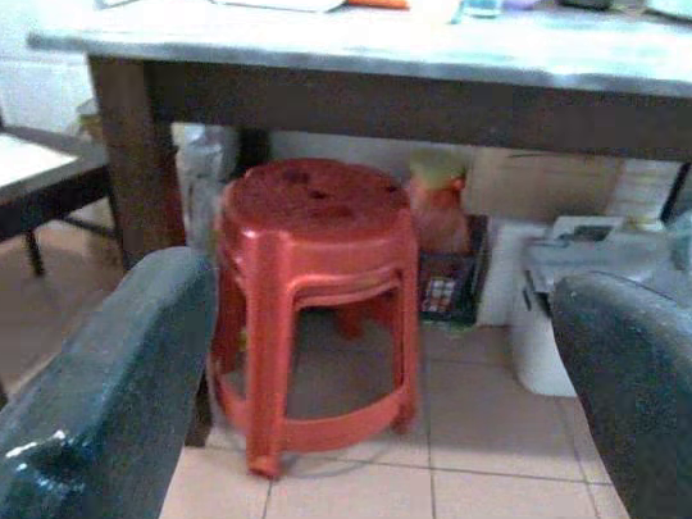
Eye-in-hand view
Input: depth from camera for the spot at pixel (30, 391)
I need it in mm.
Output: 61
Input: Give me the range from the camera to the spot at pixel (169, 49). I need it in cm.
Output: 50.7
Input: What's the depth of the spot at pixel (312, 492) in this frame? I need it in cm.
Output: 90.4
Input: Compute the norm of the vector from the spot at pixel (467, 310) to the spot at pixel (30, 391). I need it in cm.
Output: 125.4
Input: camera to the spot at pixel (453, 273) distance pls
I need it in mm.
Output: 1206
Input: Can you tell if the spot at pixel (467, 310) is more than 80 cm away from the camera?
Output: yes
